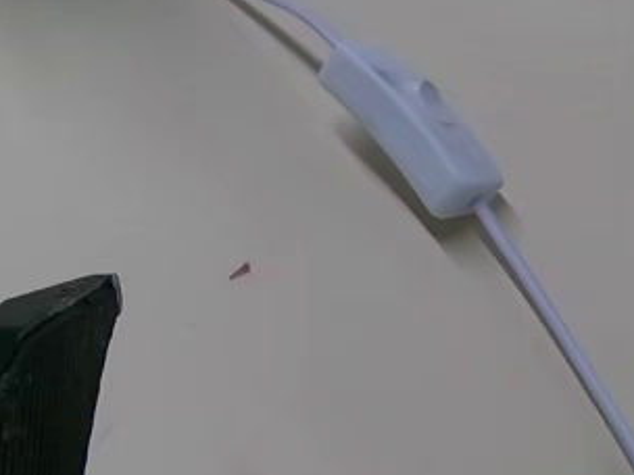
Could you estimate how far the switch at 416,130 is from the camera? 21.4 cm
Could you estimate how far the spot at 67,461 is from the camera? 8.4 cm
Could you estimate how far the spot at 94,42 is from the camera? 28.2 cm
Could you estimate how far the spot at 374,263 is from the camera? 22.4 cm
Could you estimate how far the spot at 295,51 is from the camera? 28.0 cm
